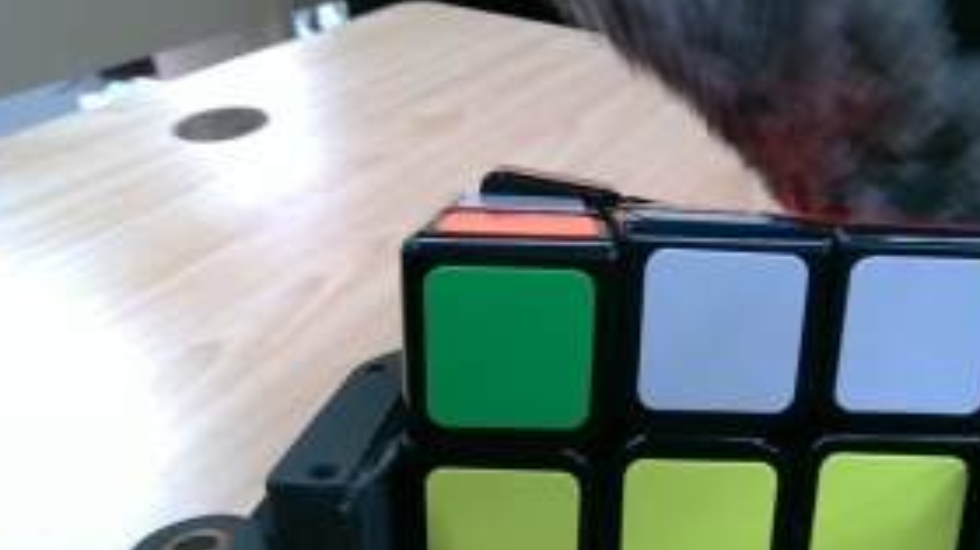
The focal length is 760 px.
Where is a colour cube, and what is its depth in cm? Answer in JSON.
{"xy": [705, 380], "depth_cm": 7.8}
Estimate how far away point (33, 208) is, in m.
0.337
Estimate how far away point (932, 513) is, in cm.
8.1
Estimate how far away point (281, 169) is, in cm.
36.6
